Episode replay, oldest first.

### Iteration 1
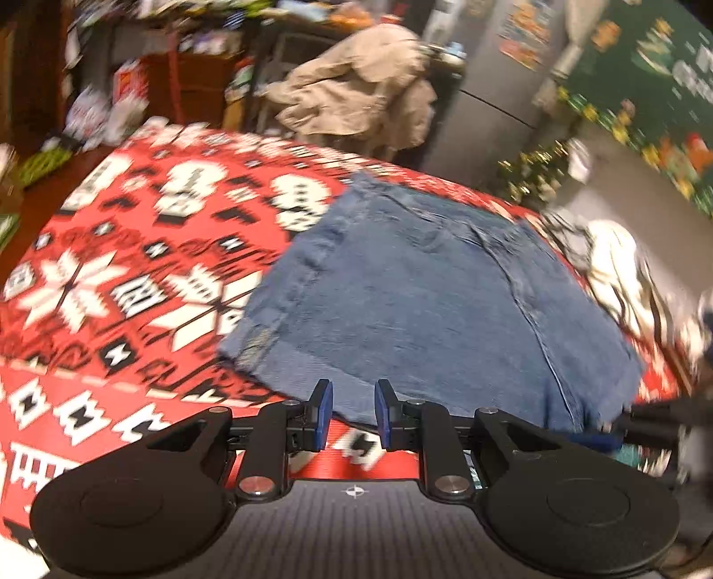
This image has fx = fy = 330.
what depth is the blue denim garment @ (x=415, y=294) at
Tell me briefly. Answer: Somewhere near 28.6 centimetres.
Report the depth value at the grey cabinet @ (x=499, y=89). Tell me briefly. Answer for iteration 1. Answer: Maybe 125.5 centimetres.

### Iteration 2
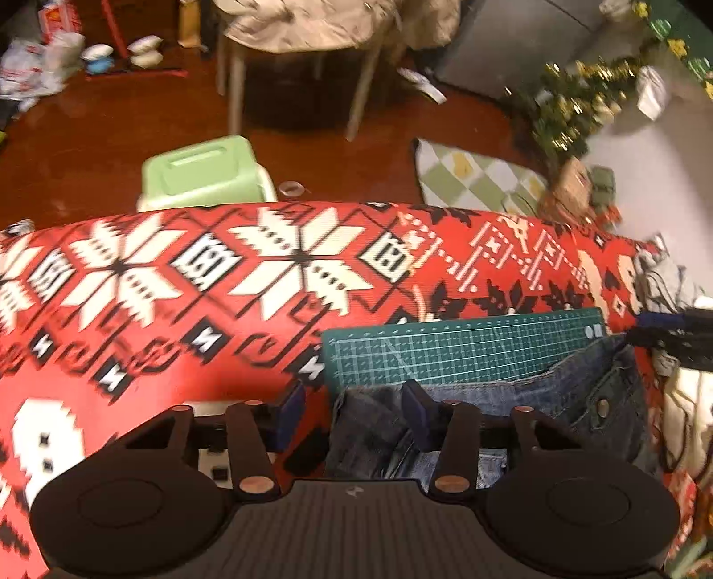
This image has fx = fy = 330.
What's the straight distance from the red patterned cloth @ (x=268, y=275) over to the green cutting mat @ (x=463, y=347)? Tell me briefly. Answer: ~14.5 centimetres
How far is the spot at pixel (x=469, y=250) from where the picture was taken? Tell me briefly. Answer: 26.1 centimetres, roughly.

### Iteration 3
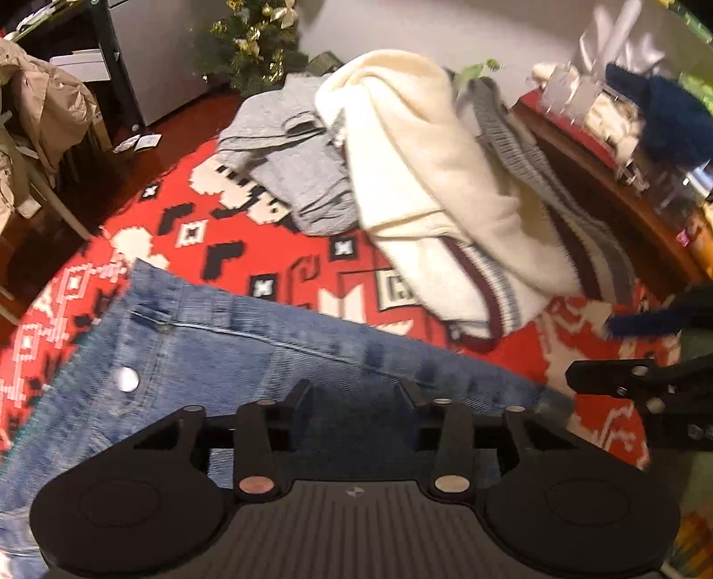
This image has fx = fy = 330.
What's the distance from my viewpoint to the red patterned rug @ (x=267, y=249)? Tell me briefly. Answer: Maybe 24.3 centimetres.
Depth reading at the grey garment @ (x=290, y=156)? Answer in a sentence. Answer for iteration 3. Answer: Its depth is about 24.2 centimetres.
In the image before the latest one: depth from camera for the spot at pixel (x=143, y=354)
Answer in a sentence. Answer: I'd say 17.3 centimetres.
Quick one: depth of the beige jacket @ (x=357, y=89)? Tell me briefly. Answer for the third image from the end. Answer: 90.0 centimetres, roughly.
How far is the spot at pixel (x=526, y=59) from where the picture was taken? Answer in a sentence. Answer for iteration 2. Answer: It's 93.7 centimetres away.
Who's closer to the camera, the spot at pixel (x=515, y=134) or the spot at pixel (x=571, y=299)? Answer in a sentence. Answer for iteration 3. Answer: The spot at pixel (x=515, y=134) is closest.
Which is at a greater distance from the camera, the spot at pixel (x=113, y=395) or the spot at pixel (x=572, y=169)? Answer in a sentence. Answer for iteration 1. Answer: The spot at pixel (x=572, y=169) is the farther one.
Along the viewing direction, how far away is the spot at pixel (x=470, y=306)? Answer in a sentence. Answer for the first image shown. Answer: I'd say 30.2 centimetres.
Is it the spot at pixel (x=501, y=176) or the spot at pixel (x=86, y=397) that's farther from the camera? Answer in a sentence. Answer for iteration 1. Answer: The spot at pixel (x=501, y=176) sits farther back.
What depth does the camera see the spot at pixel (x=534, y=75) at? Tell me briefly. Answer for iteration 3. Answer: 41.0 centimetres.
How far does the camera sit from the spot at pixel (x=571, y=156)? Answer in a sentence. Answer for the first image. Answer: That's 114.9 centimetres.
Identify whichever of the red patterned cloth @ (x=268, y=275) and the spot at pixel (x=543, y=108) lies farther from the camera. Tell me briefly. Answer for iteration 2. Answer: The spot at pixel (x=543, y=108).
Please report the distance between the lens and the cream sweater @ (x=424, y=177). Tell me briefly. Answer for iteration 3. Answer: Maybe 20.5 centimetres.
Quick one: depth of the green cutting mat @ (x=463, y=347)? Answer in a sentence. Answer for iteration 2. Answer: I'd say 23.0 centimetres.
